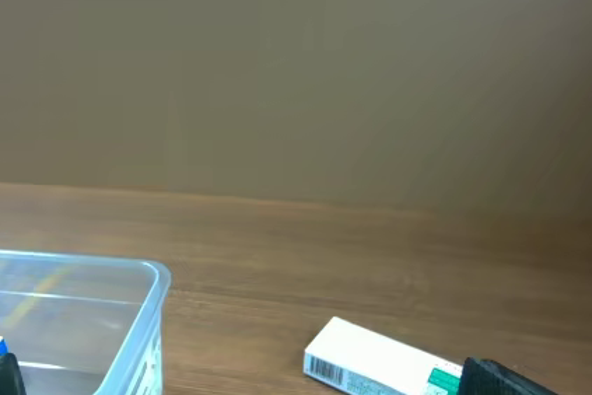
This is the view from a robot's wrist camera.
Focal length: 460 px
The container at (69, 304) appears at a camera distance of 12.3 inches.
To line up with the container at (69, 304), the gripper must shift left.
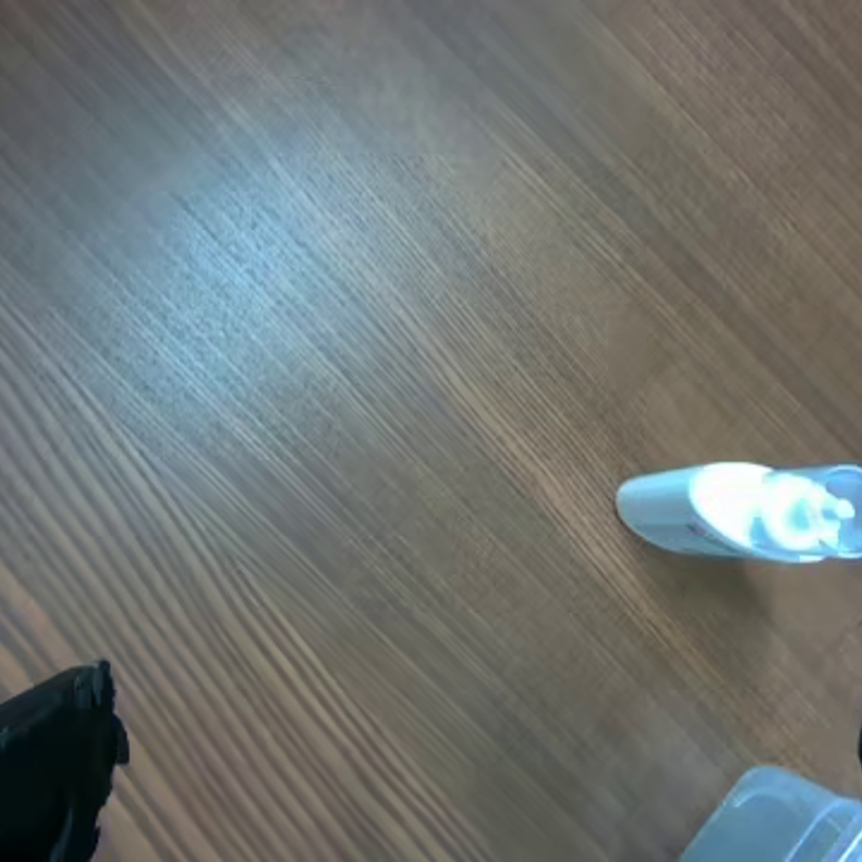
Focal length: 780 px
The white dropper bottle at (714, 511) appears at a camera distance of 11.2 inches.
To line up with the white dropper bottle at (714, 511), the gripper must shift right.
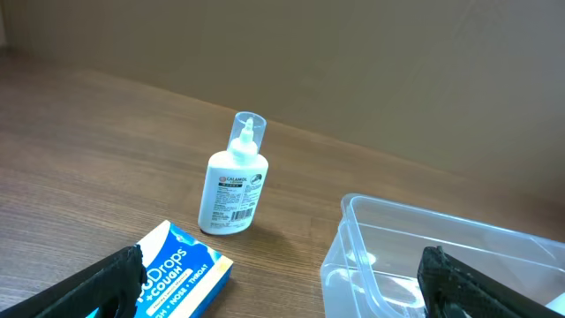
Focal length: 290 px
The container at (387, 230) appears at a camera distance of 11.7 inches.
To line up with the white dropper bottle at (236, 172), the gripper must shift left.
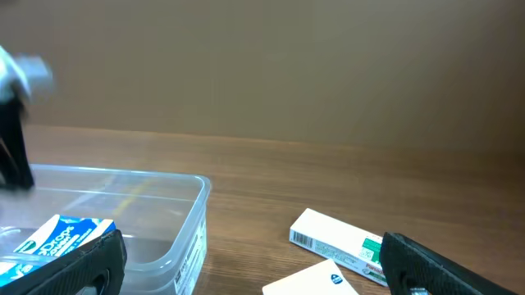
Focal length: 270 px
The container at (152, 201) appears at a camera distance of 12.2 inches.
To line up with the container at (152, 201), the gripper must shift left.
